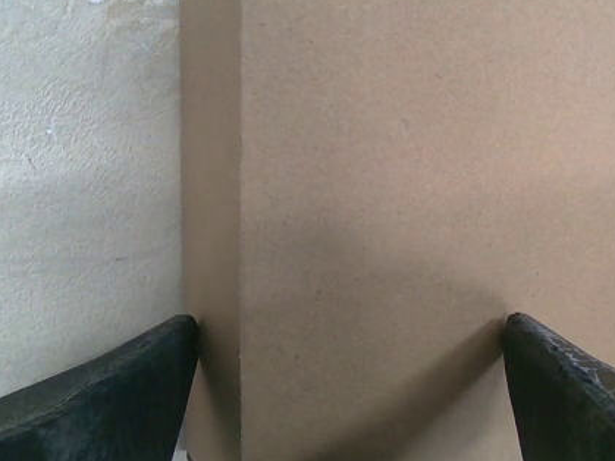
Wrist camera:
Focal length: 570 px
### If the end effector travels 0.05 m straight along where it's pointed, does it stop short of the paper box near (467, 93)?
No.

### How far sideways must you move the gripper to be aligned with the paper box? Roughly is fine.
0.03 m to the right.

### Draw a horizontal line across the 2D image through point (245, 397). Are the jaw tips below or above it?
Above.

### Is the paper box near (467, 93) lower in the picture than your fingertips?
No.

